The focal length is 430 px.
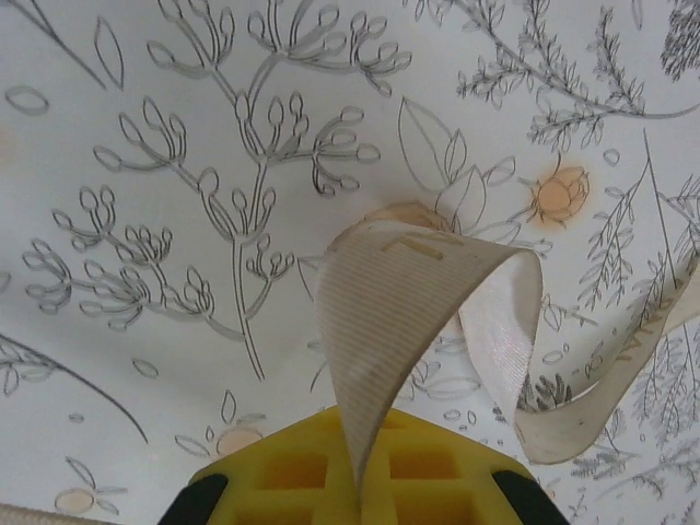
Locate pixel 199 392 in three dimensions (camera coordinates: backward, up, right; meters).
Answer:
(-0.110, -0.034, -0.040)

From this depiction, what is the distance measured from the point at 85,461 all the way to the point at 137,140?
0.081 metres

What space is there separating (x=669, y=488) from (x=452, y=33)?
0.248 meters

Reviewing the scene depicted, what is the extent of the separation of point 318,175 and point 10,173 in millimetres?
61

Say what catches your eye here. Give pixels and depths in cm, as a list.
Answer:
- ribbon (405,295): 7.4 cm

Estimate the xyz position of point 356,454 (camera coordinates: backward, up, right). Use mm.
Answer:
(-65, -29, 0)

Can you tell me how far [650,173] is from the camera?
138 millimetres

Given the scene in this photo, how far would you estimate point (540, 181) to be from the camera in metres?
0.124

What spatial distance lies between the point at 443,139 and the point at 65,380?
10.8cm

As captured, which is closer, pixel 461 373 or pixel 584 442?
pixel 461 373

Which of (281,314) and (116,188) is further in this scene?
(281,314)

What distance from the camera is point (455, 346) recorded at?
0.441 feet

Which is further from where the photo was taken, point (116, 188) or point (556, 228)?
point (556, 228)

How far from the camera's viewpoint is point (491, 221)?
12.3 centimetres

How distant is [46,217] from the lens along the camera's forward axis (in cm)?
8.6

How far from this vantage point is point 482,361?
0.438 feet

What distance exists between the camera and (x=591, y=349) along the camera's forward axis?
158mm

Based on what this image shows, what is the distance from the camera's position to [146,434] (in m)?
0.109
